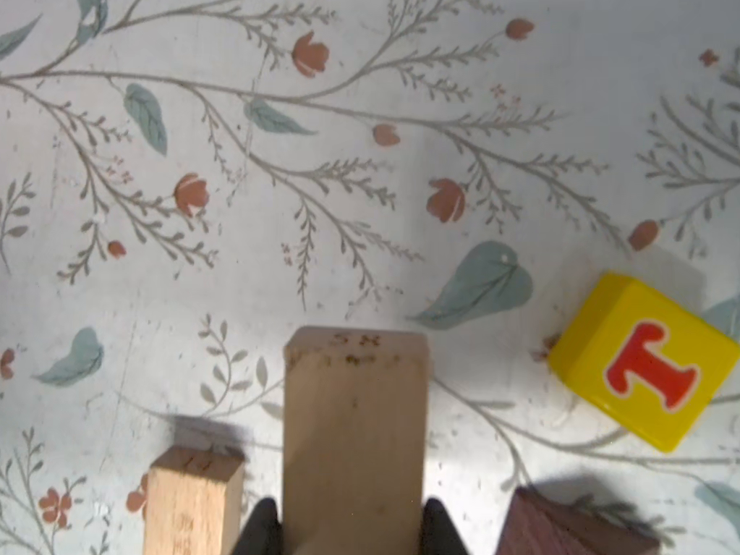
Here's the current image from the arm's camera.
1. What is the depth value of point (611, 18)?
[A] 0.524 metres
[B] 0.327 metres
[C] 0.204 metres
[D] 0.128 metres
D
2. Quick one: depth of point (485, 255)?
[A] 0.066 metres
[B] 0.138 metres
B
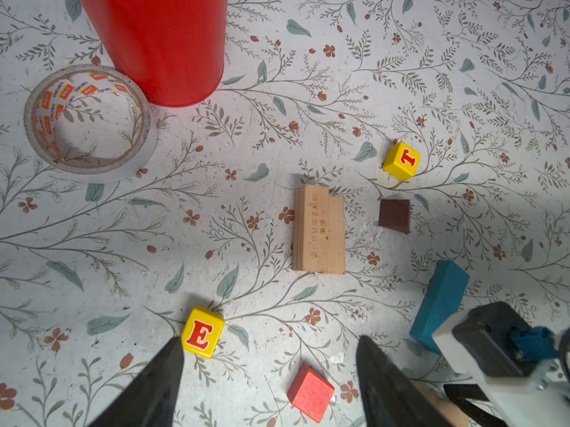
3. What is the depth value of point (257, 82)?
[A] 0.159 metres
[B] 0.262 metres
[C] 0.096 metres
B
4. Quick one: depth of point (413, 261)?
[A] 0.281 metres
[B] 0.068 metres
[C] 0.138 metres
A
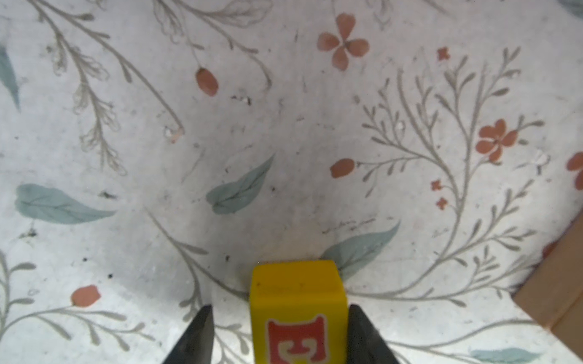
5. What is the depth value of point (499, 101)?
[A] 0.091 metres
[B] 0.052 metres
A
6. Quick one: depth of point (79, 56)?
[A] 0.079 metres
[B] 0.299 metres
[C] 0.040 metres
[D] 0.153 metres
A
